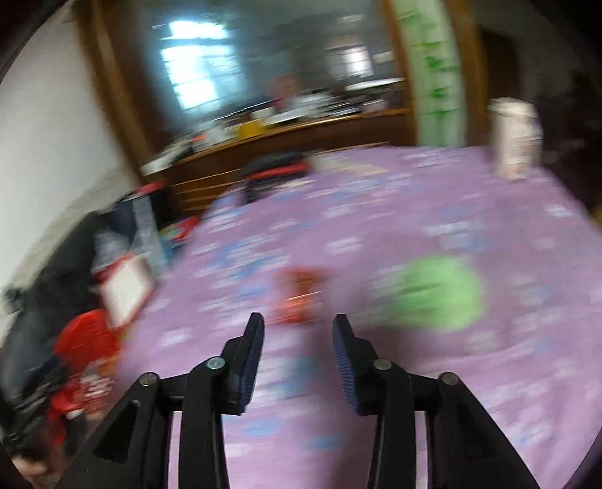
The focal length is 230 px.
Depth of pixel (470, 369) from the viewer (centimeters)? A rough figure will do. Pixel (470, 369) sits about 15 cm away.
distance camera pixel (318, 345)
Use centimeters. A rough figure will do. Close to 22 cm.
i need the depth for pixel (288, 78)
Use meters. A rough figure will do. Pixel (288, 78) sits about 0.69 m away.
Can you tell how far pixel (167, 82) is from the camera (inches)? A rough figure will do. The depth is 31 in.
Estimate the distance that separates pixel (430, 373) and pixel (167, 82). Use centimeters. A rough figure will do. About 144 cm.
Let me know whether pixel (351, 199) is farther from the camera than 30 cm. yes
